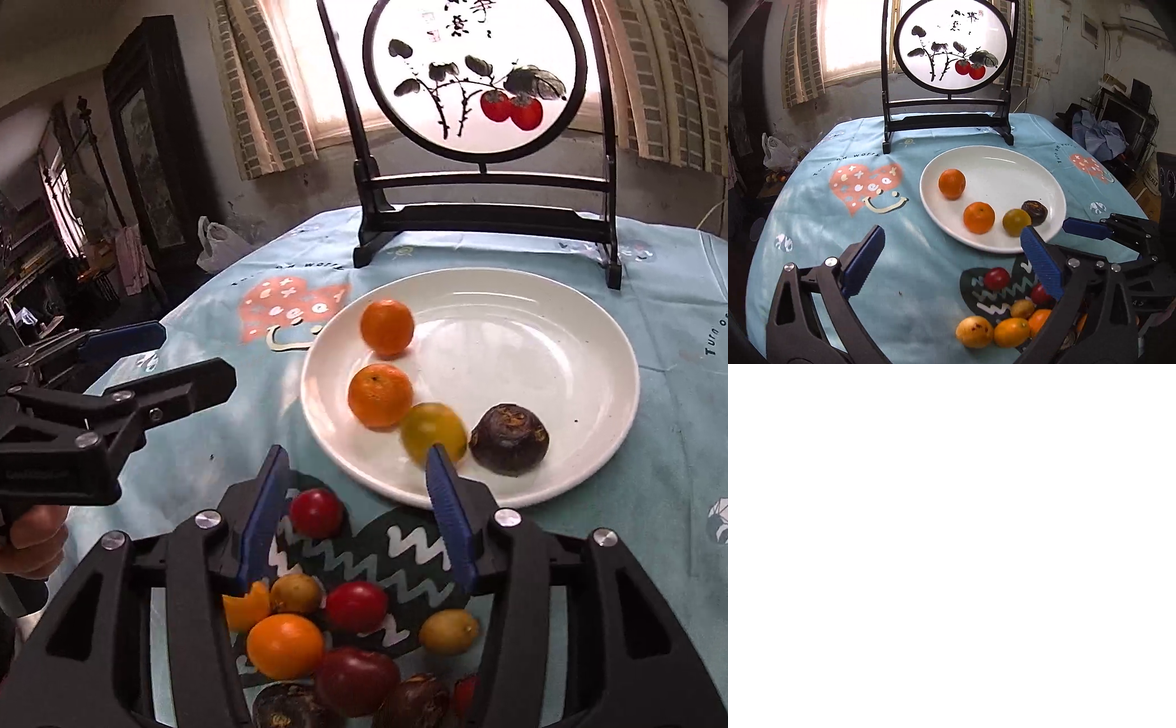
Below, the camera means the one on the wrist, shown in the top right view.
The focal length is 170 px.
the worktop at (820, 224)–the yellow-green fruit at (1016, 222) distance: 305 millimetres
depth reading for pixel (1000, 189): 313 millimetres
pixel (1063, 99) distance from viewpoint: 1102 millimetres
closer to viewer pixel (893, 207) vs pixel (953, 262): Pixel (953, 262)
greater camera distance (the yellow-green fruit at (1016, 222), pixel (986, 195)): Pixel (986, 195)
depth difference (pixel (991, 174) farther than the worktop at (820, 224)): 127 millimetres
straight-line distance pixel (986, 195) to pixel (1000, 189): 34 millimetres
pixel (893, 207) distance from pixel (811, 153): 341 millimetres
